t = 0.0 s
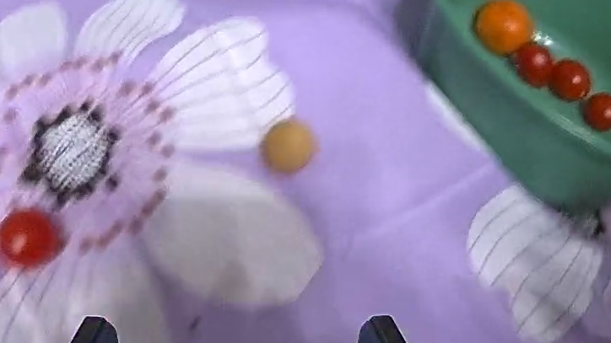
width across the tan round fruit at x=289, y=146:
3 cm
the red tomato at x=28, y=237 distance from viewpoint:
21 cm
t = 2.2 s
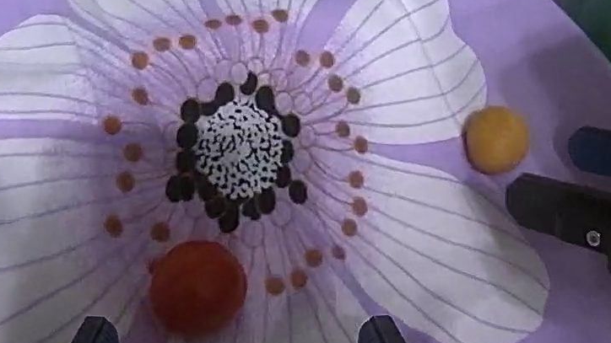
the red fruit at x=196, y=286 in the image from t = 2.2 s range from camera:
14 cm
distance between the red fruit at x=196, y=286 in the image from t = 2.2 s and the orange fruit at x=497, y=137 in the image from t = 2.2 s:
13 cm
